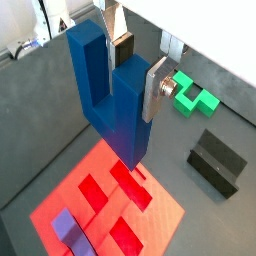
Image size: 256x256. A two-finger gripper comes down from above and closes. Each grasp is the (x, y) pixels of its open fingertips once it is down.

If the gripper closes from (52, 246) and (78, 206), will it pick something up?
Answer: Yes

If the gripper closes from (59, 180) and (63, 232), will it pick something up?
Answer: No

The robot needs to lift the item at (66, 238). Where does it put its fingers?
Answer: [[55, 242], [80, 214]]

